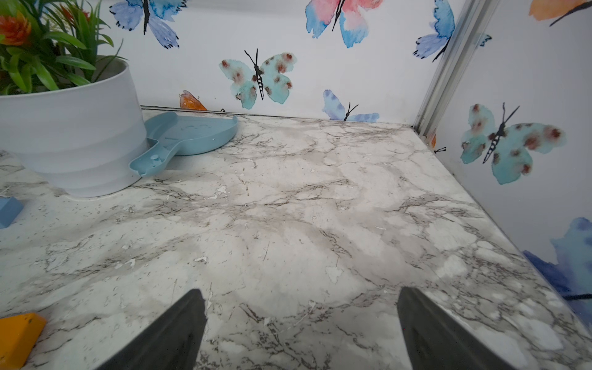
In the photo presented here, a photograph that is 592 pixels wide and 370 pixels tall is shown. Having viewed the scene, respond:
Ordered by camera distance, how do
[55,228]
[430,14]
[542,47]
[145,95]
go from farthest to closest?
[145,95], [430,14], [542,47], [55,228]

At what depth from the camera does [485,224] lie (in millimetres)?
259

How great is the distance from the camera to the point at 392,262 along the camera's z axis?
21.2cm

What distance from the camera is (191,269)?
191mm

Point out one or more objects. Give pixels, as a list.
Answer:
- orange block (16, 336)

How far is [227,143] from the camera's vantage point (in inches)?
13.67

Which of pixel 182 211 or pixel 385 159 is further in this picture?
pixel 385 159

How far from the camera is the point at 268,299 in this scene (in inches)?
7.01

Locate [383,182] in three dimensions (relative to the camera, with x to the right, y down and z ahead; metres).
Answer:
(0.126, -0.001, 0.303)

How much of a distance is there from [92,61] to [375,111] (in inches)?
18.47

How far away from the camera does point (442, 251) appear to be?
8.87 inches

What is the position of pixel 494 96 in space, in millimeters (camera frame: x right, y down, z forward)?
(319, -132, 334)

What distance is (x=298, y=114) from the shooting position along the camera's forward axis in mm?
475

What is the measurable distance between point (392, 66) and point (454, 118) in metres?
0.157

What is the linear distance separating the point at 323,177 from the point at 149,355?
25.8cm

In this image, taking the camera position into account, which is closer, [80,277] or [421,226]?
[80,277]

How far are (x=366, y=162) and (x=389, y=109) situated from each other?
0.682 feet

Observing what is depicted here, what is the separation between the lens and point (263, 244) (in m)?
0.216
